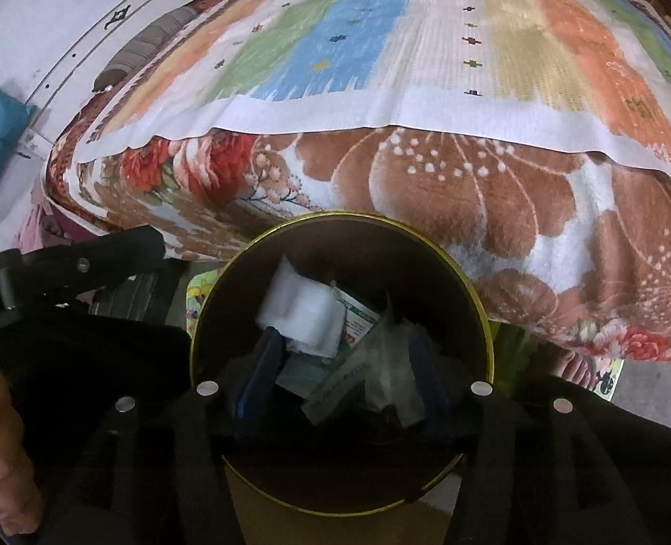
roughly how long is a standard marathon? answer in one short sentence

a marathon is about 42.2 kilometres long.

What's the camera's distance to the bed located at (442, 103)? (Unit: inches) Format: JSON

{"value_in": 6.7}

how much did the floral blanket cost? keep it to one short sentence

i can't tell its price from the photo.

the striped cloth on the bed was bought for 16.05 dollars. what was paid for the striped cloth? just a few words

16.05 dollars

How far is point (421, 25) from where the picture was taken? (Unit: inches) Format: JSON

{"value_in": 8.8}

Would you say point (532, 152) or point (237, 439) is farther from the camera? Format: JSON

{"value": "point (532, 152)"}

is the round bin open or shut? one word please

open

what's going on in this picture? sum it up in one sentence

a dark gripper is held over a round bin with some wrappers and white scraps in it, next to a bed covered with a floral blanket and a striped cloth.

